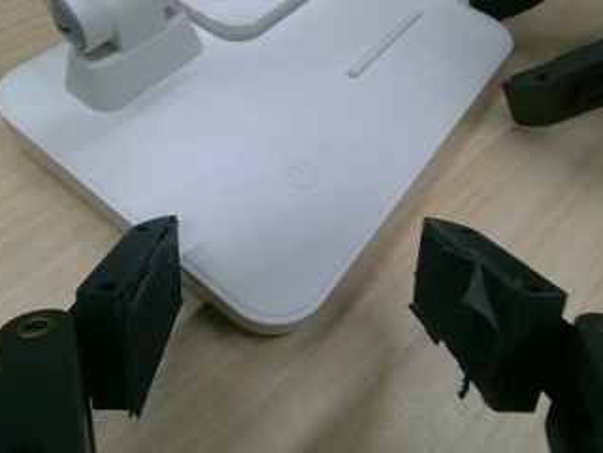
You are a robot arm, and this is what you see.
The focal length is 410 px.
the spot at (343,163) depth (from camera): 128 millimetres
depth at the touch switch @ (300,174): 123 millimetres
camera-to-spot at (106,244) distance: 115 millimetres
